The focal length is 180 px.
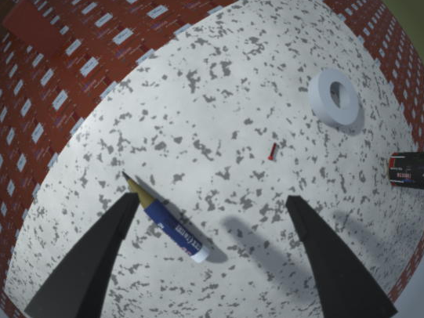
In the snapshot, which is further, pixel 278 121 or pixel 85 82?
pixel 85 82

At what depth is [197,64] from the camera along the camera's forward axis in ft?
0.51

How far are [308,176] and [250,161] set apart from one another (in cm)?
6.6

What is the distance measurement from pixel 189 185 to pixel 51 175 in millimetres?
155

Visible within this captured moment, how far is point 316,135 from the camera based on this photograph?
16.7 cm

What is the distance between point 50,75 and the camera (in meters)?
0.89

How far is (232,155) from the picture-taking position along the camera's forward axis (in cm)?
15.9

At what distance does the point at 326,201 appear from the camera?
169 mm

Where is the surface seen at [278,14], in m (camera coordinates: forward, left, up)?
(0.165, -0.082, 0.180)

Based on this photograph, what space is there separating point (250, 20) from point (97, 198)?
25.1 centimetres

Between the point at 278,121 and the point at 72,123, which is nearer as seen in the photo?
the point at 278,121

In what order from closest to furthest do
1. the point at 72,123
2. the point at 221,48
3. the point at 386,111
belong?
1. the point at 221,48
2. the point at 386,111
3. the point at 72,123

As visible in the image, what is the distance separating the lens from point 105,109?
147mm

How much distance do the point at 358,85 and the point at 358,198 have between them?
0.15 meters

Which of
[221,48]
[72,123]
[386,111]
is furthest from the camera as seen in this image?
[72,123]

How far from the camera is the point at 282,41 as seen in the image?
0.541 ft

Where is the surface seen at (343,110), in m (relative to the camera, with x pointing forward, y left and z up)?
(0.151, -0.139, 0.051)

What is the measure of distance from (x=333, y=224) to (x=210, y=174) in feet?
0.52

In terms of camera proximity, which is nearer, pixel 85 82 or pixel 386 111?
pixel 386 111

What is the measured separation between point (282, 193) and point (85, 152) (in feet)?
0.64

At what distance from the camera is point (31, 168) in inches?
34.40

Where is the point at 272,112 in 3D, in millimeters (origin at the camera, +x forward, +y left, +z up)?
(162, -58, 45)

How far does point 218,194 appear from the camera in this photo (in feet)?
0.52
